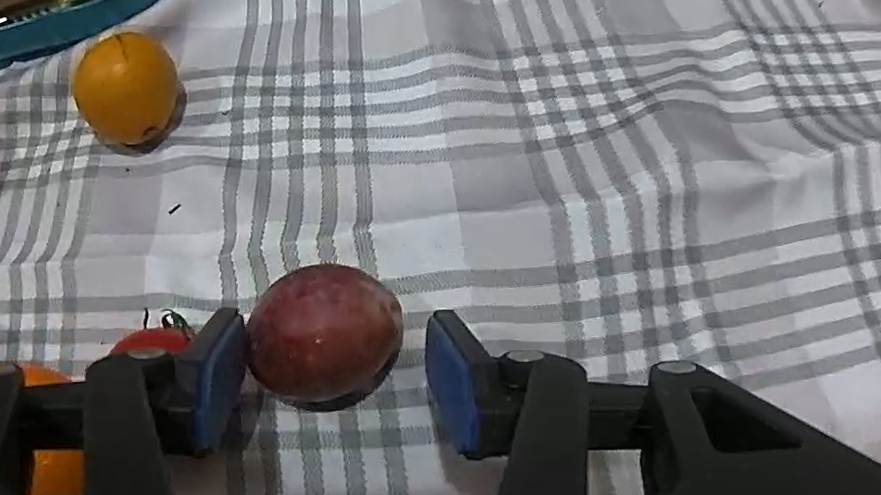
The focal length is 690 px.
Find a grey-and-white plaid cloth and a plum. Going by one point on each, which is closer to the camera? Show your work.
Grey-and-white plaid cloth: at (714, 81), depth ≈ 22.2 cm
Plum: at (323, 327), depth ≈ 13.7 cm
Compare the depths: 13.7 < 22.2
Answer: plum
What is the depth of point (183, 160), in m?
0.239
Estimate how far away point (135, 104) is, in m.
0.233
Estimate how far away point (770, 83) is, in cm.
21.7
